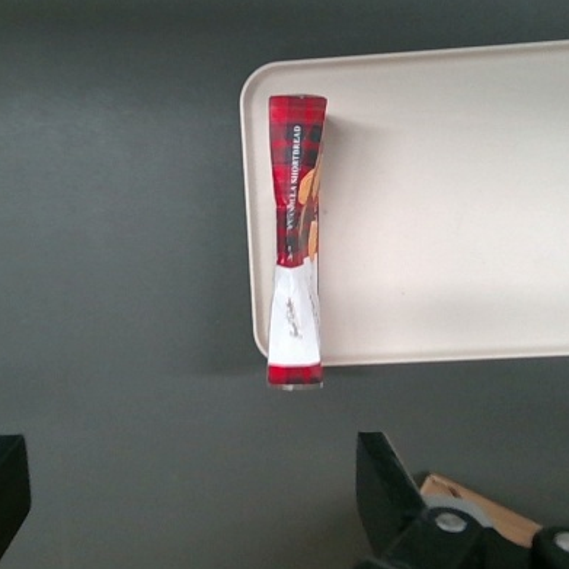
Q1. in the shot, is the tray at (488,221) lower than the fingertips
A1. no

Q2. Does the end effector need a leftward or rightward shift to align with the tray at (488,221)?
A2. right

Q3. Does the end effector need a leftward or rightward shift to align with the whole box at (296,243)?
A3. right

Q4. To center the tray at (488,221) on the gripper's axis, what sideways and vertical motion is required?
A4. 0.235 metres right, then 0.030 metres up

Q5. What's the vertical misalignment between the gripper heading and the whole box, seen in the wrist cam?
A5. 0.023 metres up

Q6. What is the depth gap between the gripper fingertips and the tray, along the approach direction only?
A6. approx. 0.325 metres

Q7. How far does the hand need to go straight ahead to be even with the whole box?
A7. approx. 0.238 metres

